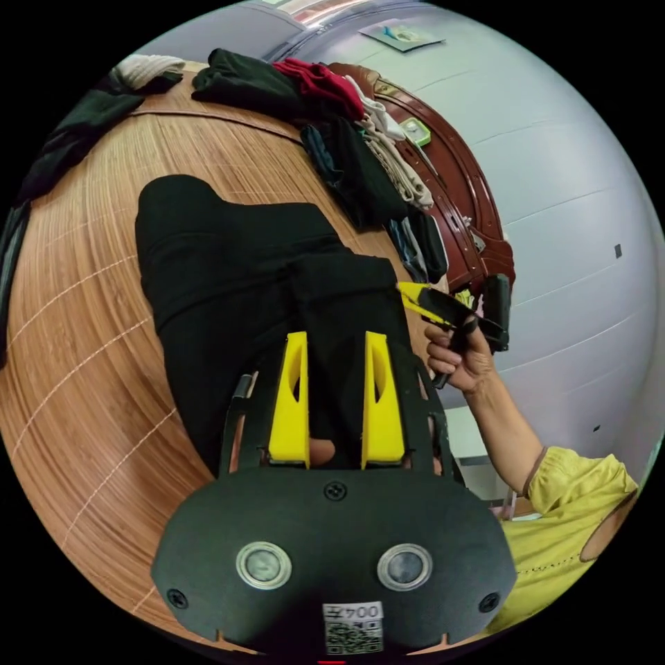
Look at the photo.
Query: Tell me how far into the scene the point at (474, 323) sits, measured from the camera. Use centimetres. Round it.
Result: About 21 cm
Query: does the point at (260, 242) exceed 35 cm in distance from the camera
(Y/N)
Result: N
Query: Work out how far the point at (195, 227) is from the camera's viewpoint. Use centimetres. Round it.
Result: About 11 cm
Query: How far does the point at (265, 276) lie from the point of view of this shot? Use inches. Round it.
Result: About 7 in
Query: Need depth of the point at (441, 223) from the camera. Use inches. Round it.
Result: About 39 in
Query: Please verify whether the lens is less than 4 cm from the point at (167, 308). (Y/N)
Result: N
